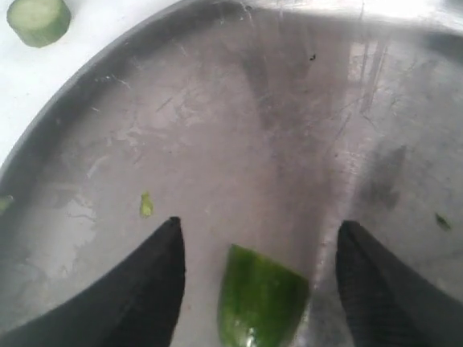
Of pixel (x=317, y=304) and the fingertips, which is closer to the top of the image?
the fingertips
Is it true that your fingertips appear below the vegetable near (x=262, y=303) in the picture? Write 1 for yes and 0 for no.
0
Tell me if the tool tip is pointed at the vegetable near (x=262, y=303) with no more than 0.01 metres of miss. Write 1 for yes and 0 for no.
0
